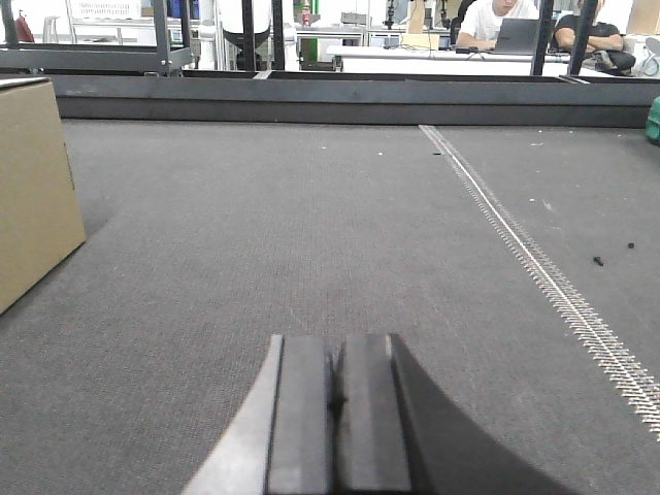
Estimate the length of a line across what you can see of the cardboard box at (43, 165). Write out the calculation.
Actual size ≈ 16.4 cm
Endpoints: (43, 78), (43, 276)
Apparent size = 276 - 78 = 198 px
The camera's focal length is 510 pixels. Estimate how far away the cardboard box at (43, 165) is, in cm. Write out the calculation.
Distance from the camera = focal length × actual size / apparent size = 510 × 16.4 / 198 = 42.2 cm
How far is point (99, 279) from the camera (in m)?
0.432
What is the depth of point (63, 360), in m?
0.336
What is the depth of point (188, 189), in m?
0.640
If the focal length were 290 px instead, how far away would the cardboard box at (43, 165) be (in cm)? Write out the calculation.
Distance from the camera = focal length × actual size / apparent size = 290 × 16.4 / 198 = 24.0 cm
